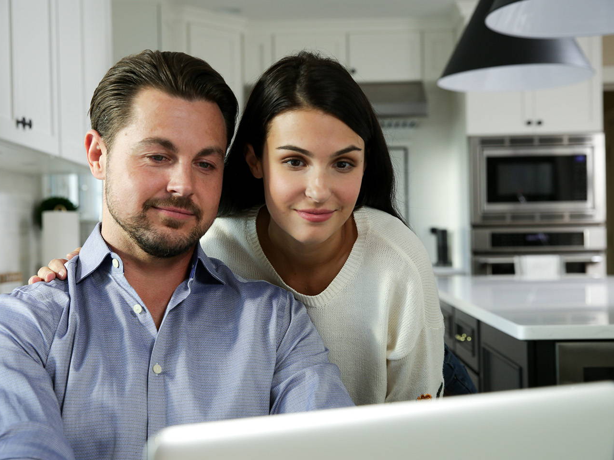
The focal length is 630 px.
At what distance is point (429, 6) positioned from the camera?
186 inches

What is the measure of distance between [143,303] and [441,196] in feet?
14.4

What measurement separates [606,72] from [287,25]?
2.53m

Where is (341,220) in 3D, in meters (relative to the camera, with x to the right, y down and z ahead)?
(0.08, -0.02, 1.38)

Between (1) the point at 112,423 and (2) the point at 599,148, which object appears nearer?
(1) the point at 112,423

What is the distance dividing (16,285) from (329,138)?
2.08 metres

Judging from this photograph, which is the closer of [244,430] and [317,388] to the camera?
[244,430]

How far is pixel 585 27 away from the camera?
1922 millimetres

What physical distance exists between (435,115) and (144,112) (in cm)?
438

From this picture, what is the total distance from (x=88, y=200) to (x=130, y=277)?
271 centimetres

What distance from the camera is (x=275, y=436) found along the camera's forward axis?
1.40ft

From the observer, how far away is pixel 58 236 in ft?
9.99

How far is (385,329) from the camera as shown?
4.72ft

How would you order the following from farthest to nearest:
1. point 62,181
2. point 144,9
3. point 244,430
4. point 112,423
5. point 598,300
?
point 144,9 → point 62,181 → point 598,300 → point 112,423 → point 244,430

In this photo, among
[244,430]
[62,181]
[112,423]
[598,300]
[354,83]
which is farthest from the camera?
[62,181]

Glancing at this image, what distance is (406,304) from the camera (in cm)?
146

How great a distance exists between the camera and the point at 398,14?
4.89 m

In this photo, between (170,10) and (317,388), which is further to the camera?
(170,10)

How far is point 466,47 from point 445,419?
212 centimetres

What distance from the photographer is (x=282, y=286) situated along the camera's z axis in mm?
1501

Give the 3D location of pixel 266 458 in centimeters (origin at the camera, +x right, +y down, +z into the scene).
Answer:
(-3, 16, 43)

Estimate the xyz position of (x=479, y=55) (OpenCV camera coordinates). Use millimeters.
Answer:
(631, -636, 2299)

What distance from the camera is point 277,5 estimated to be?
4.66 m
